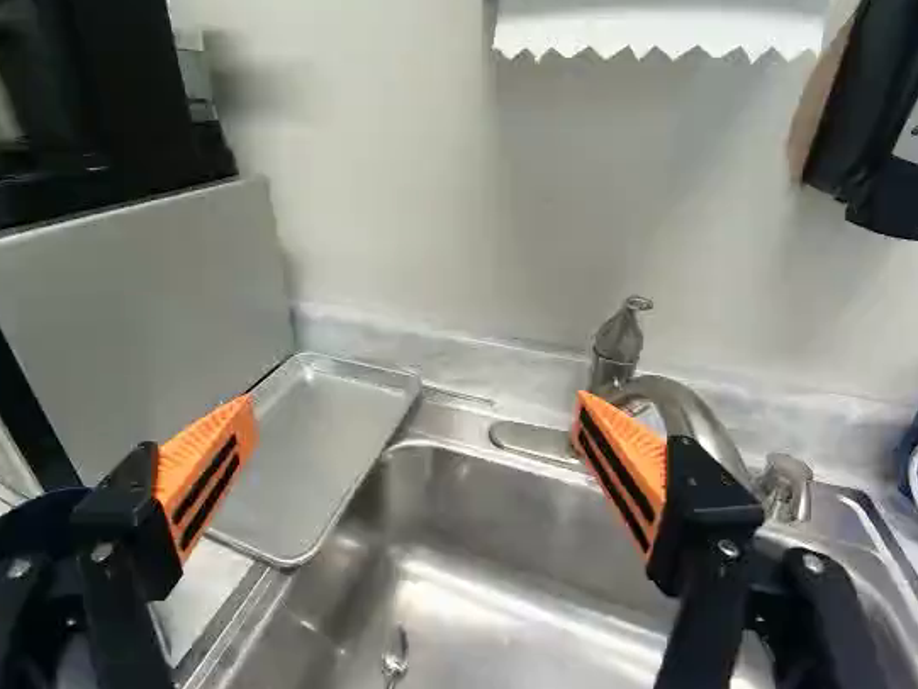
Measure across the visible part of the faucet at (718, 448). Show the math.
Real size ≈ 29.9 cm
Opposite edges: (601, 325), (787, 521)
Apparent size = sqrt((787 - 601)^2 + (521 - 325)^2) = 270 px
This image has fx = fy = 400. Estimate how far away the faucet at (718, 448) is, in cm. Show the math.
Distance = focal length * real size / apparent size = 400 * 29.9 / 270 = 44.3 cm
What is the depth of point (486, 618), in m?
0.531
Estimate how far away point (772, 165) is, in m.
0.414
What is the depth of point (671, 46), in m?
0.260
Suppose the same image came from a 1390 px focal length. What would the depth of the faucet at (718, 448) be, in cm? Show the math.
Distance = focal length * real size / apparent size = 1390 * 29.9 / 270 = 153.9 cm
